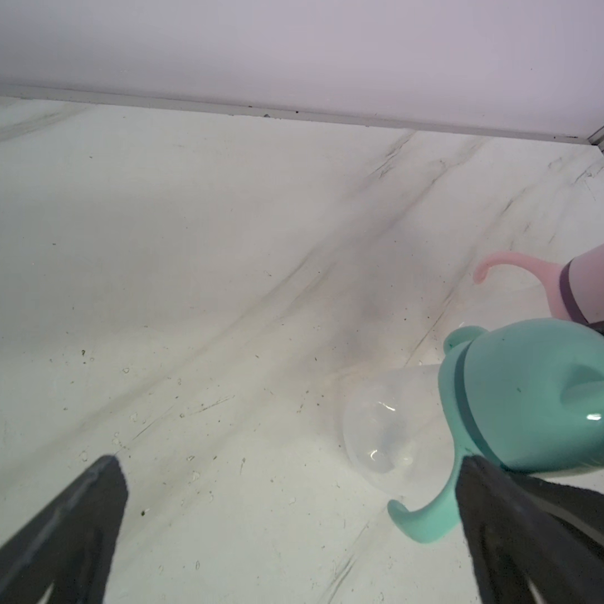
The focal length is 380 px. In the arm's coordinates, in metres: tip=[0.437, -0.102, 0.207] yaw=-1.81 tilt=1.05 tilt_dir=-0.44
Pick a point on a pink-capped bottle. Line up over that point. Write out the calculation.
Pink-capped bottle: at (599, 277)
Spot straight below the gripper: (206, 499)
Gap right in the picture ≈ 0.213 m
Gap up in the picture ≈ 0.110 m
Picture right, in the arm's axes = (cos(yaw), sin(yaw)) = (cos(-1.81), sin(-1.81)) = (-0.237, -0.972)
Picture up, in the arm's axes = (-sin(yaw), cos(yaw)) = (0.972, -0.237)
Move = gap right × picture right + gap up × picture up = 0.213 × (-0.237, -0.972) + 0.110 × (0.972, -0.237) = (0.056, -0.233) m
Target = tip + move = (0.437, -0.102) + (0.056, -0.233) = (0.493, -0.335) m
Length of the move = √(0.056² + (-0.233)²) = 0.240 m
Already lined up (within 0.02 m)? 0.240 ≥ 0.02, so no
